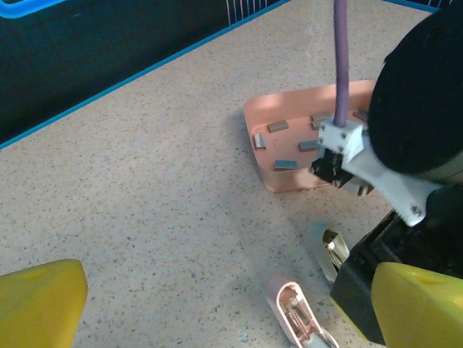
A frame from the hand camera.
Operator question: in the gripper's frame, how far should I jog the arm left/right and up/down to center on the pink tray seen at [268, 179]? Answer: Right: 1.7 inches, then down: 4.0 inches.
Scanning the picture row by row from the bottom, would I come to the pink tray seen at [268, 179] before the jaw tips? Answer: No.
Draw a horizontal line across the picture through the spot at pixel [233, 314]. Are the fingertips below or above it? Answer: Above.
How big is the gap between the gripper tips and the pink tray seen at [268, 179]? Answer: 10.0 inches.
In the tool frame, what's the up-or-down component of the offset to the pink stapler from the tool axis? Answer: Down: 5.2 inches.
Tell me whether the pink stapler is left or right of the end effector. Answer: Right.
